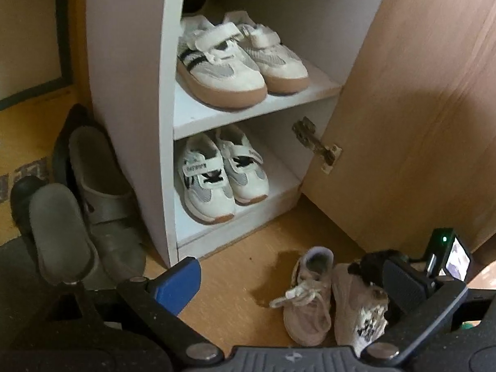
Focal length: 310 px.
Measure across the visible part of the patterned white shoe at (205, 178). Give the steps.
True span ≈ 7.2 cm
Edge pixels: (183, 186), (225, 173)
Span in the image = √((225 - 183)² + (186 - 173)²) = 44 px
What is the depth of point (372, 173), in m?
0.473
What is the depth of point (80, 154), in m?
0.444
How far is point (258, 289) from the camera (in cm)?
52.4
